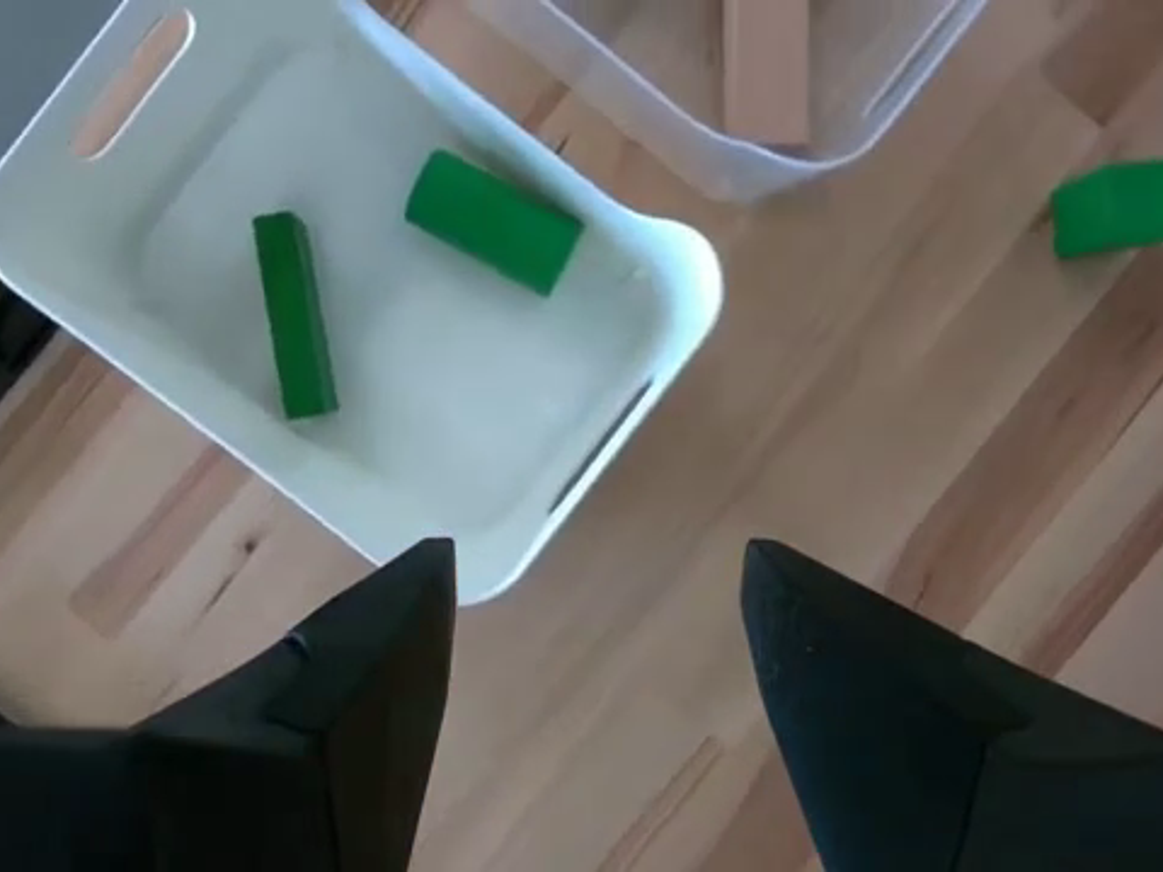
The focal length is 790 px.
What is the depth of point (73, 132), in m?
0.240
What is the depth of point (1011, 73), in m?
0.321
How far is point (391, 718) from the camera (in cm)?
7.2
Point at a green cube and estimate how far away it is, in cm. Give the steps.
Position in the image: (1118, 207)
Edge pixels: (1111, 162), (1125, 251)
Apparent size = √((1125 - 1111)² + (251 - 162)²) = 90 px
True size ≈ 3.4 cm
Distance = focal length × true size / apparent size = 790 × 3.4 / 90 = 29.8 cm
